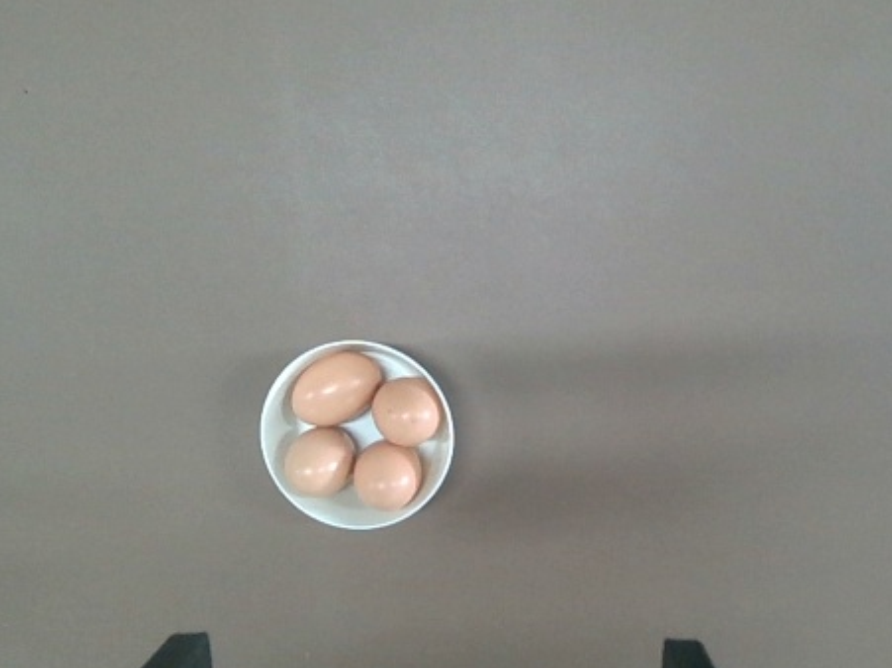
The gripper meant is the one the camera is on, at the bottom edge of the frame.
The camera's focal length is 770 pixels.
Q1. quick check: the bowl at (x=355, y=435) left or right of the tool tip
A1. left

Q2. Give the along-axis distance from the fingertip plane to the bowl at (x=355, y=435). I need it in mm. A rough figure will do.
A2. 336

